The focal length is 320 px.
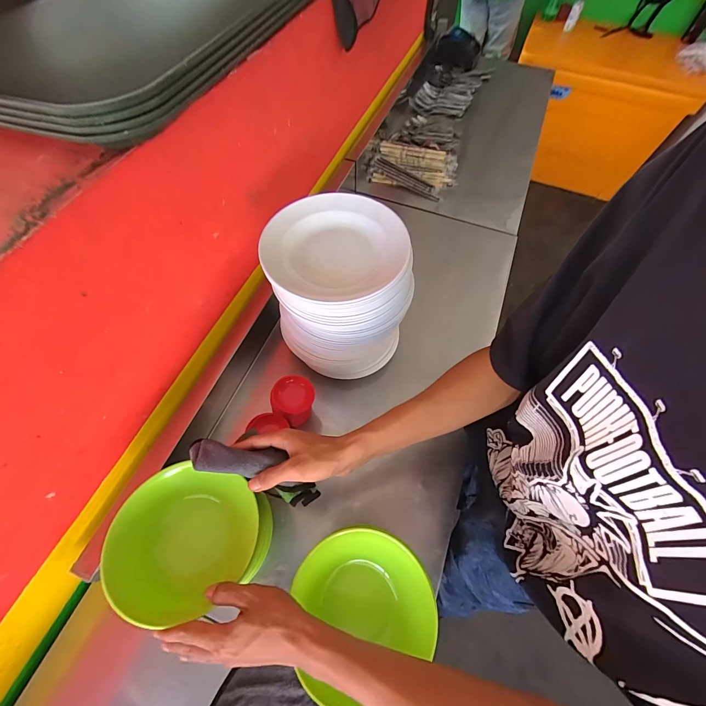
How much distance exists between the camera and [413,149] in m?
1.032

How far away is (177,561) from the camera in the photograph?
1.301 feet

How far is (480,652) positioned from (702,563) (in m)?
1.352

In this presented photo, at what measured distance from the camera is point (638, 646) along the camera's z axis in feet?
0.737

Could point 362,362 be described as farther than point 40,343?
Yes

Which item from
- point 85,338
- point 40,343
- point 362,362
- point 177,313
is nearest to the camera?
point 40,343

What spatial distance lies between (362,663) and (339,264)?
467 mm

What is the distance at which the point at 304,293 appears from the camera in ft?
1.464

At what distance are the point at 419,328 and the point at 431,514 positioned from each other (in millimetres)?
429

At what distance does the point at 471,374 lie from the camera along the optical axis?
1.307 feet

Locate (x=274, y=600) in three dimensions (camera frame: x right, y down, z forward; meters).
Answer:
(-0.080, 0.252, 0.330)

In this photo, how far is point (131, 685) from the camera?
0.463m

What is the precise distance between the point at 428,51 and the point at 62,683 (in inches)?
78.53

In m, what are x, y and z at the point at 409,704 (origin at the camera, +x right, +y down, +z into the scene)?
(0.045, 0.277, 0.255)

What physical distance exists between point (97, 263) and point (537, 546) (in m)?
0.598

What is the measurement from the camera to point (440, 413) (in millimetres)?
400

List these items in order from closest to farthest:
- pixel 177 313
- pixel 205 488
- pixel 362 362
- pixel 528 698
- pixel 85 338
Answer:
pixel 528 698 → pixel 85 338 → pixel 205 488 → pixel 177 313 → pixel 362 362

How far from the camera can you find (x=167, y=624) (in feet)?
1.163

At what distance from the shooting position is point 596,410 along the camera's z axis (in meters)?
0.254

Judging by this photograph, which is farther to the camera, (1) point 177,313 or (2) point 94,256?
(1) point 177,313

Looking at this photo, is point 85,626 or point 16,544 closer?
point 16,544

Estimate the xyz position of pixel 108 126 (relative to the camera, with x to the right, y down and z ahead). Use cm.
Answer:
(-24.1, -22.4, 31.9)

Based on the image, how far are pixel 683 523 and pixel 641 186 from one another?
9.28 inches
